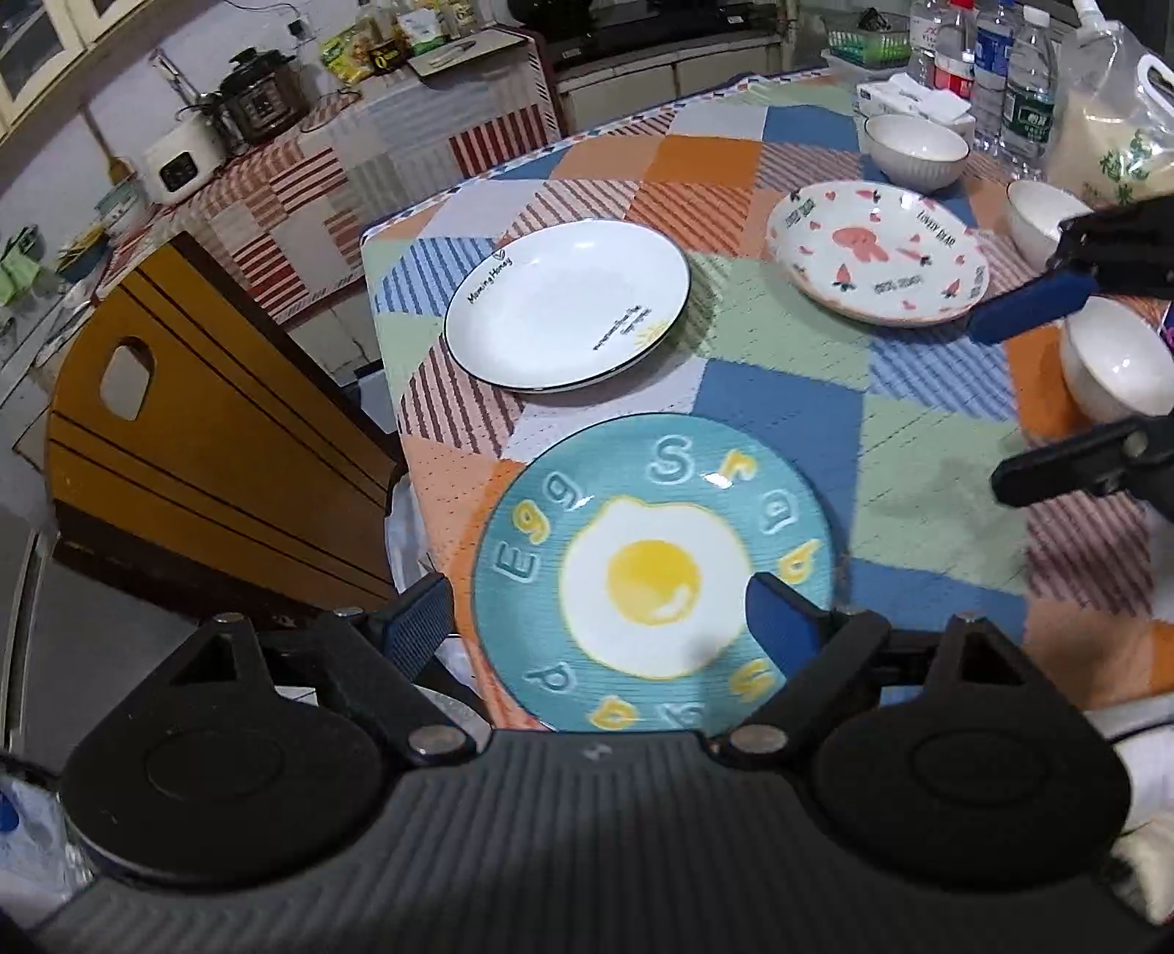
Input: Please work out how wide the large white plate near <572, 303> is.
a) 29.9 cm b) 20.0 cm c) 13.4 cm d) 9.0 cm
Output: b
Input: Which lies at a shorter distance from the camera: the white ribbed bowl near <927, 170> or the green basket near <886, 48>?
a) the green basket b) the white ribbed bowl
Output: b
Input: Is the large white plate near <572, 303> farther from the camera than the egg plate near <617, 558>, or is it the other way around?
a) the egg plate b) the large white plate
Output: b
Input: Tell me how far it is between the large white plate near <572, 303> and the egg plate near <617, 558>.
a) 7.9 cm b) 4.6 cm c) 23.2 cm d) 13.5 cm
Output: c
